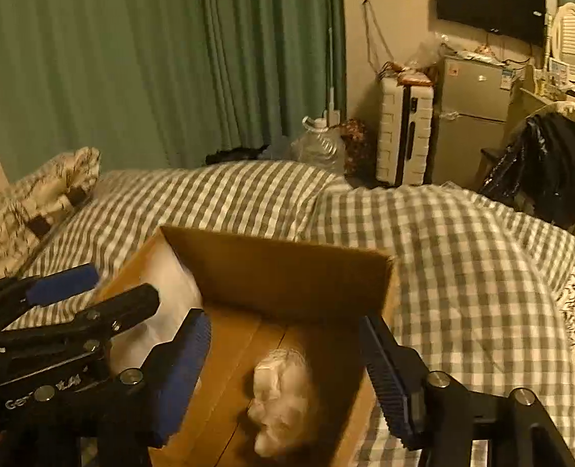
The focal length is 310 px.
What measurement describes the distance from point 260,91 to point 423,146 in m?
1.175

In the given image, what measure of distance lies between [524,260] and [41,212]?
2.308ft

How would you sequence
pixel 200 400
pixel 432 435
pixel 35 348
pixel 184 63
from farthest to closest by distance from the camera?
pixel 184 63, pixel 200 400, pixel 35 348, pixel 432 435

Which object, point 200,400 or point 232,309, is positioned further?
point 232,309

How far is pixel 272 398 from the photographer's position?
0.229m

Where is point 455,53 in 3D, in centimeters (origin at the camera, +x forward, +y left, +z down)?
(129.6, -89.9, -96.2)

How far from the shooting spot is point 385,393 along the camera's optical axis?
0.088 m

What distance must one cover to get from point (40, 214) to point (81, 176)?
10.6cm

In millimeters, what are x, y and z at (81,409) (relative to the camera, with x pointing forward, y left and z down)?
(62, 56, 48)

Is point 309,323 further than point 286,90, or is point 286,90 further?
point 286,90

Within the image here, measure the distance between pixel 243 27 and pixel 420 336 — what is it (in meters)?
2.150

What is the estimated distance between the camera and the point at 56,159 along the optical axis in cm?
57.1

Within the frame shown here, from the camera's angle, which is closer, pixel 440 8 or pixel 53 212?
pixel 53 212

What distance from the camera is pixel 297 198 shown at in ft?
1.376

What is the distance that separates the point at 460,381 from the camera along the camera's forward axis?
0.206m

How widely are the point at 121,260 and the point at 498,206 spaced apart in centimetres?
56.9

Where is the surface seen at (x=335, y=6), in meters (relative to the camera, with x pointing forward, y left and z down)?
(1.565, -0.299, -1.412)

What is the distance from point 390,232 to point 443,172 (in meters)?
1.547

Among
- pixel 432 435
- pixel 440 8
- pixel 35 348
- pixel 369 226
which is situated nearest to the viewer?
pixel 432 435

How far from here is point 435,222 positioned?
0.941 feet

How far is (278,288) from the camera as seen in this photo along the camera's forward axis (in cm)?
28.0

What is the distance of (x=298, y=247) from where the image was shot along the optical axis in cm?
23.7

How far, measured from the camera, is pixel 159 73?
4.754ft
